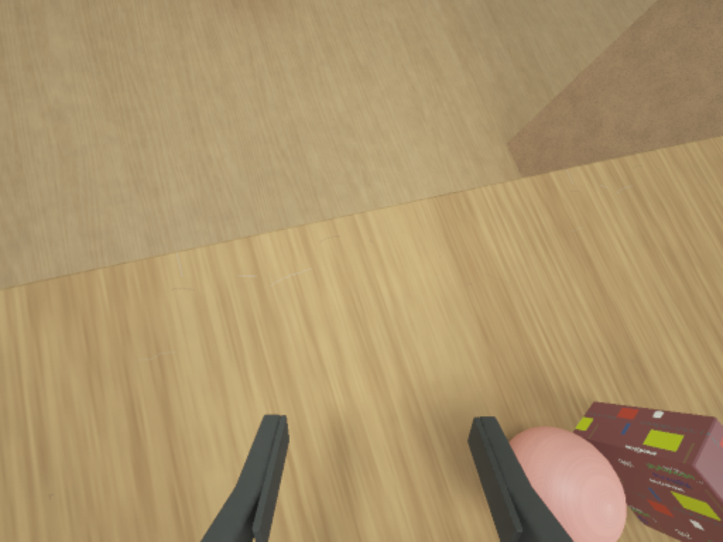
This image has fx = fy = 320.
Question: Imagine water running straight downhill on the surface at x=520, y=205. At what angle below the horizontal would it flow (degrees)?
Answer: 0

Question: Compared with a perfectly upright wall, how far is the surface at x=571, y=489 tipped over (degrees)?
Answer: 55

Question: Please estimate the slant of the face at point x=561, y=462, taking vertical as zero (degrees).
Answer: 41

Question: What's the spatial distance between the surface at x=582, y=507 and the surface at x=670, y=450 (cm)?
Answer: 7.2

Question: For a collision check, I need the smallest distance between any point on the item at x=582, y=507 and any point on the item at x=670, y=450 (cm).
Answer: 2.0

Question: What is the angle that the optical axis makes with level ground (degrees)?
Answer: 69

